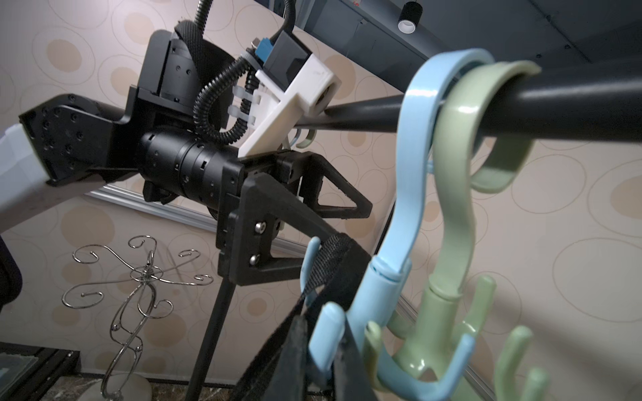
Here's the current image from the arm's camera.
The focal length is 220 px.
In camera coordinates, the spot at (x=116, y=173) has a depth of 20 cm.
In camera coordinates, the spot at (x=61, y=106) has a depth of 17 cm.
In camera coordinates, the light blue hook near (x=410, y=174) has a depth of 7 cm.
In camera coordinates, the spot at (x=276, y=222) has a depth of 14 cm.
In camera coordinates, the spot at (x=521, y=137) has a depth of 6 cm.
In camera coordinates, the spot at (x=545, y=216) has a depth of 39 cm.
